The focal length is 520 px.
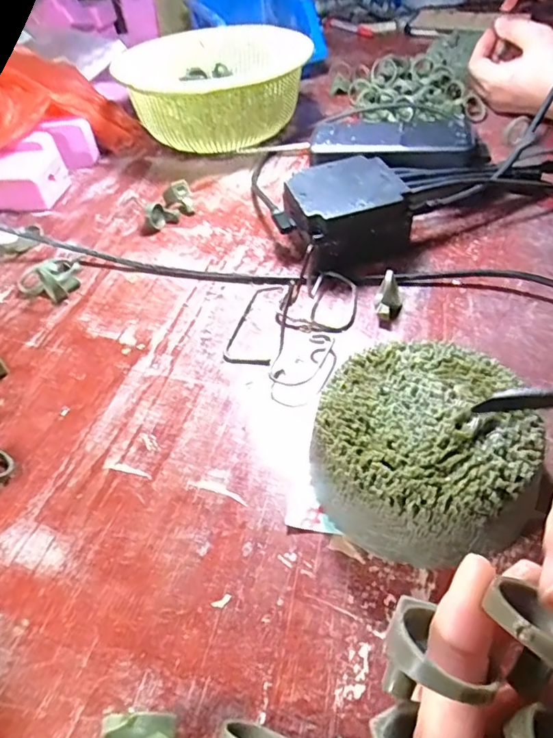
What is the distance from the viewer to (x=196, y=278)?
1.316ft

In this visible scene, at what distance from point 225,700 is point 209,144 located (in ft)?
1.54

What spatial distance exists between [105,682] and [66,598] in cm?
4.4

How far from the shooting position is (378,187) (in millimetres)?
373

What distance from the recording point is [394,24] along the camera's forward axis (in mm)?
753

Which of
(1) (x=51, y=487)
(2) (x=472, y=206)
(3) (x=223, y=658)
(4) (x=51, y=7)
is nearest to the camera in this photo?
(3) (x=223, y=658)

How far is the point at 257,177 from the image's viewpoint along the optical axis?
19.61 inches

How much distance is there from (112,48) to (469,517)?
0.68m

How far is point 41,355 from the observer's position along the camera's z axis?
14.08 inches

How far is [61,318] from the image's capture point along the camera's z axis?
383 millimetres

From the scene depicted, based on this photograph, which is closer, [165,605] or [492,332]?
[165,605]

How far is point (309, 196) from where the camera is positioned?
37.1 centimetres

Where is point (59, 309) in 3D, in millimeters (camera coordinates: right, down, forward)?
(-165, -45, 392)

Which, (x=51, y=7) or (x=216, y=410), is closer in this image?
(x=216, y=410)

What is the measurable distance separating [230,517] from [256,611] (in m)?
0.05

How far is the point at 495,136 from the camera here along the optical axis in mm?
499

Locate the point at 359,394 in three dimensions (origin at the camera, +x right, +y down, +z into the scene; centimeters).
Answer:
(4.0, 1.2, 24.9)

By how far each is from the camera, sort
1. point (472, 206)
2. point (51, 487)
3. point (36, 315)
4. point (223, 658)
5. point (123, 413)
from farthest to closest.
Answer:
point (472, 206) > point (36, 315) > point (123, 413) > point (51, 487) > point (223, 658)

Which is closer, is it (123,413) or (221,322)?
(123,413)

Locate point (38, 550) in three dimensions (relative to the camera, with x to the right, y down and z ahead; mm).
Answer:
(-119, 91, 258)

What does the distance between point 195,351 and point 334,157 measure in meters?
0.20

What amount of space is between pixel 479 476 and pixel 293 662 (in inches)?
4.27

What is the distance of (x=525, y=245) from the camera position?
386mm
